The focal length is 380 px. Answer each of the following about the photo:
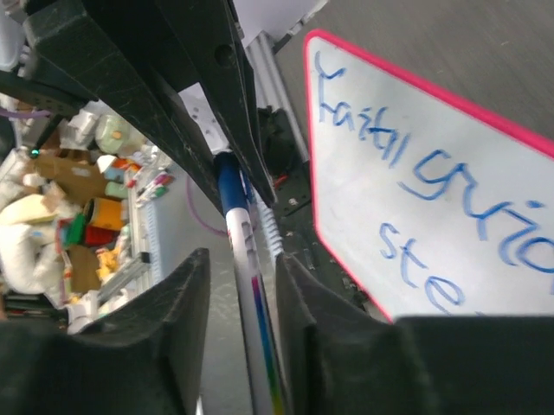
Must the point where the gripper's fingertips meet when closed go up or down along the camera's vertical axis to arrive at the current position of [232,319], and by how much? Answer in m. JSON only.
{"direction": "down", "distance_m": 0.183}

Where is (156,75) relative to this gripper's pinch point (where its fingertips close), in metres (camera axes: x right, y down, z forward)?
(-0.041, -0.080, 0.020)

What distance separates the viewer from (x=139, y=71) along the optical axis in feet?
0.458

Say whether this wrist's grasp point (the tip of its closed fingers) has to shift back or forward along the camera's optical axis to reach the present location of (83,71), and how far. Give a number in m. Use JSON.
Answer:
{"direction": "back", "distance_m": 0.023}

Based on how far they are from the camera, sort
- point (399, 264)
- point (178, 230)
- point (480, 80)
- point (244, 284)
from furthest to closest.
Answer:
point (178, 230), point (480, 80), point (399, 264), point (244, 284)

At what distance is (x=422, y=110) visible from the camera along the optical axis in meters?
0.258

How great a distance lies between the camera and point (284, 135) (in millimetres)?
672

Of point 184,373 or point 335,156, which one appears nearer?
point 184,373

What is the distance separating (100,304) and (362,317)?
1128 mm

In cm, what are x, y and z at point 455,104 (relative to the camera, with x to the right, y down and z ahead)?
(10.6, -6.2, 23.2)

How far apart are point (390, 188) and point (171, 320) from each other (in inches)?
11.26

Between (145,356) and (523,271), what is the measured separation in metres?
0.259

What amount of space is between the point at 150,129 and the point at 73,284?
306.9 cm

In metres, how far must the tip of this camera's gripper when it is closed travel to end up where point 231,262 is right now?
0.567

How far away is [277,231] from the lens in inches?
25.25

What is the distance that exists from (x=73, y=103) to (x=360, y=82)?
12.34 inches

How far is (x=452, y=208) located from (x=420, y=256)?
75 mm

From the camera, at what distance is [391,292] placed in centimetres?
41.9

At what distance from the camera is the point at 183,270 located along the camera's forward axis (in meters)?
0.113

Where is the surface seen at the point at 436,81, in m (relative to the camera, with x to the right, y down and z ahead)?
(0.207, -0.164, 0.505)

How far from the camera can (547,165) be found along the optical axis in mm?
199

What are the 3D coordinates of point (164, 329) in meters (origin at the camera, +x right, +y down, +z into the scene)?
(-0.021, 0.023, 0.069)

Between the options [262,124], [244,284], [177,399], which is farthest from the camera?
[262,124]

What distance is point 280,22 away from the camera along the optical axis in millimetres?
784

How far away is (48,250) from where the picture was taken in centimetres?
302.6

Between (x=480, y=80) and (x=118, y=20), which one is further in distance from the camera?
(x=480, y=80)

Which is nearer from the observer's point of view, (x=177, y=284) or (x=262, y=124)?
(x=177, y=284)
